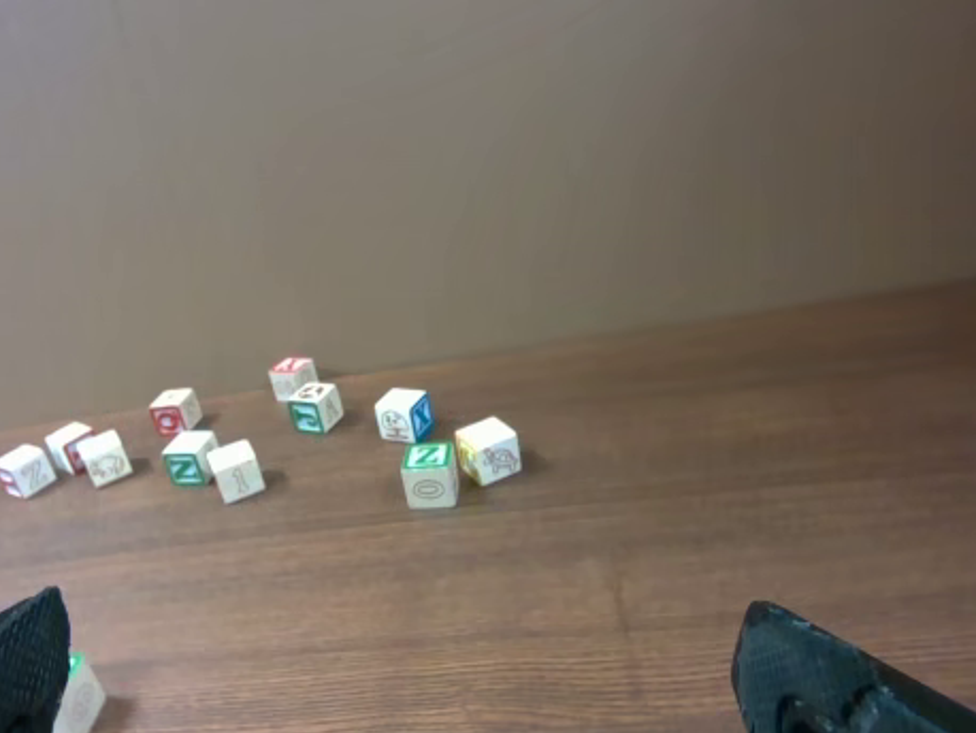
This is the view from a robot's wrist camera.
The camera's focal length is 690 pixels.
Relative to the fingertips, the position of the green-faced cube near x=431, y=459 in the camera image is higher.
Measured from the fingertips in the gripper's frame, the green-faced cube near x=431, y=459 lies 0.016 metres to the right, 0.153 metres down and 0.303 metres forward.
